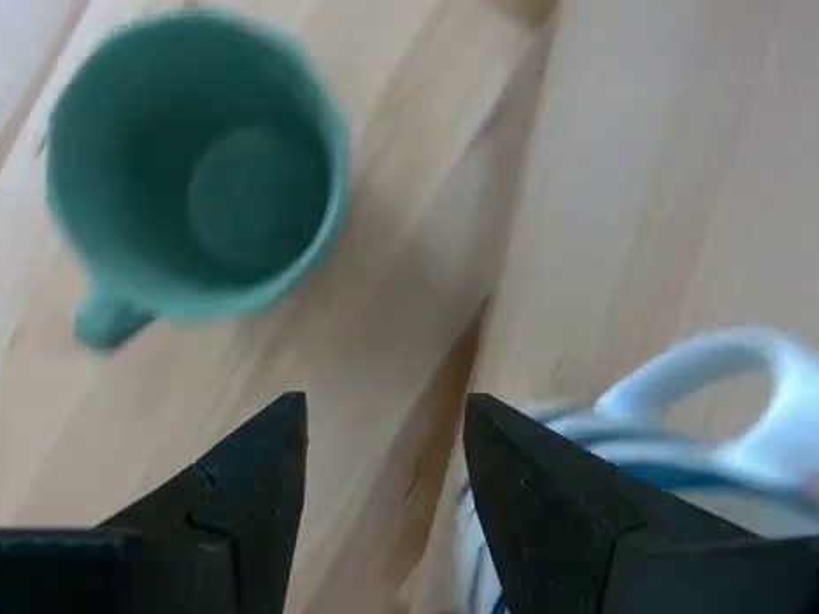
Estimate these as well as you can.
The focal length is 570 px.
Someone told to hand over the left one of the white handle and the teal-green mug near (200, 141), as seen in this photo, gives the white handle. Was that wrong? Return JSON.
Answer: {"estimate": "yes"}
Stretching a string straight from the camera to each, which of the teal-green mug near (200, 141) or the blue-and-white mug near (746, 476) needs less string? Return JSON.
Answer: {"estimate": "the blue-and-white mug"}
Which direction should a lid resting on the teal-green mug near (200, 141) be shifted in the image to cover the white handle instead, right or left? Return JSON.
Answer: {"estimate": "right"}
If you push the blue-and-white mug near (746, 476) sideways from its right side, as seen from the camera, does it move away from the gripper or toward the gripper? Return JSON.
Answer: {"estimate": "toward the gripper"}
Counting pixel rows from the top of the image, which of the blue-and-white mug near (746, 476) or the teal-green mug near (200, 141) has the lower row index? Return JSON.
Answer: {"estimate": "the teal-green mug"}
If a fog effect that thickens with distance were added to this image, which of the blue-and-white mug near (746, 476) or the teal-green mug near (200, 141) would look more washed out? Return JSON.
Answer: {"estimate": "the teal-green mug"}
